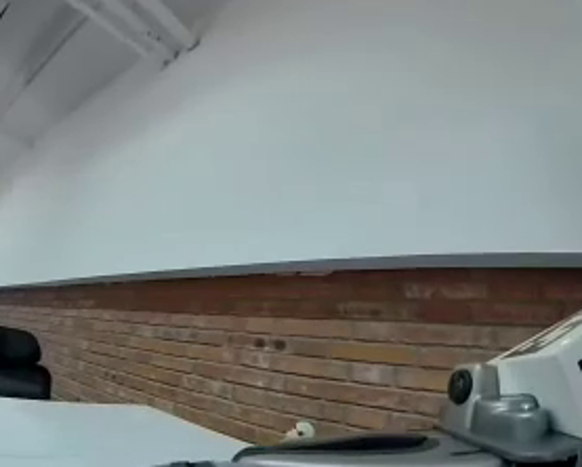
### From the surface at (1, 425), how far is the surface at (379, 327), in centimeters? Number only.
88.7

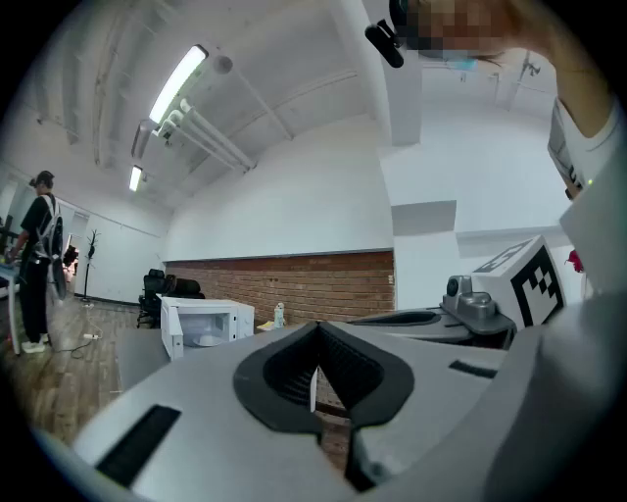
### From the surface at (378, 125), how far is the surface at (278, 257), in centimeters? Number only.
179.0

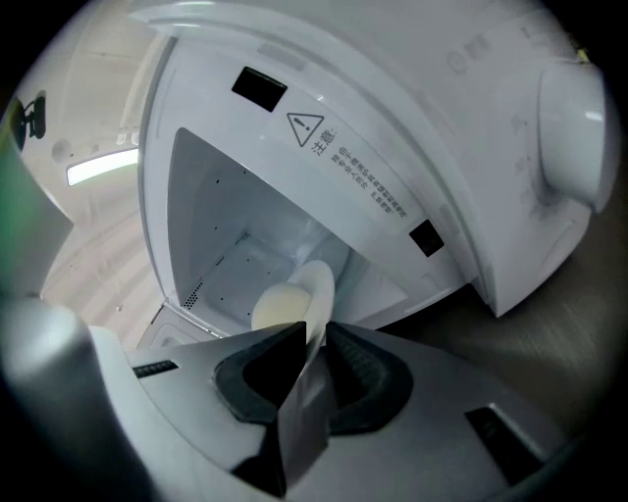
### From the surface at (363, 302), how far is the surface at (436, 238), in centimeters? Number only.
8.9

